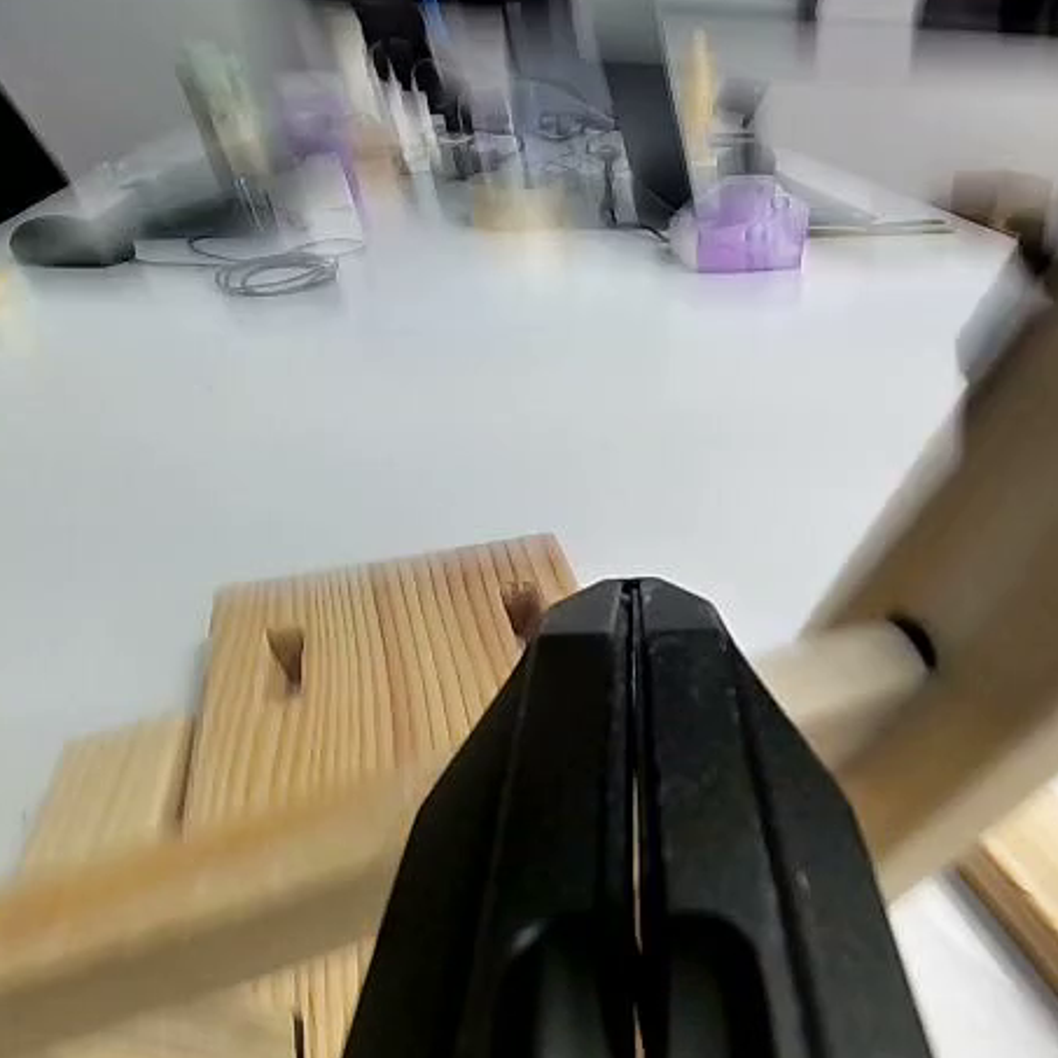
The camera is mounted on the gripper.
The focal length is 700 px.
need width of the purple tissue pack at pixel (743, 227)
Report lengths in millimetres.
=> 94
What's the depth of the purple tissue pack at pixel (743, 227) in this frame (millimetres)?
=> 687
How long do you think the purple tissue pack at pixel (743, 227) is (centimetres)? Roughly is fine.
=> 13
